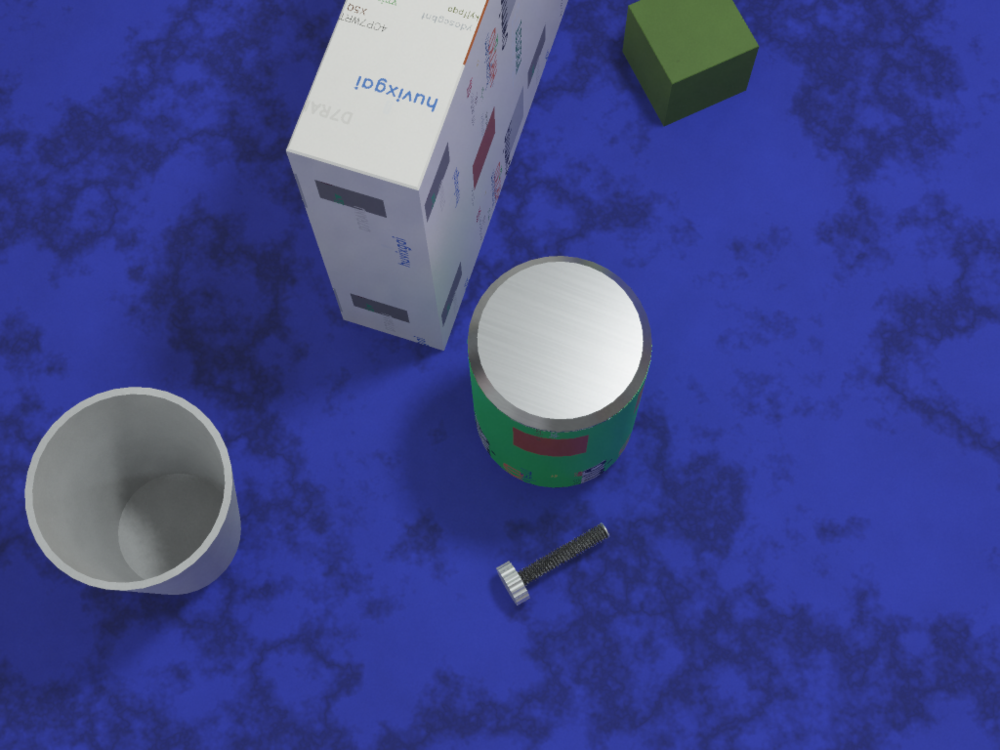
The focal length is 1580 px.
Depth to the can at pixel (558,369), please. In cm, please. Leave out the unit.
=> 62.6
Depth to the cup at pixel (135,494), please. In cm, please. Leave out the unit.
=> 72.3
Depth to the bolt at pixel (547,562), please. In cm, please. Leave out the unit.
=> 70.2
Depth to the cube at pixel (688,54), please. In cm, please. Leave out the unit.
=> 73.6
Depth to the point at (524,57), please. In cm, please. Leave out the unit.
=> 71.2
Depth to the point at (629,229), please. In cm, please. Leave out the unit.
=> 76.1
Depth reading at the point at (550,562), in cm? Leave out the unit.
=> 70.3
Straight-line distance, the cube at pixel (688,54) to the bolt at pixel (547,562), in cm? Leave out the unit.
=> 24.5
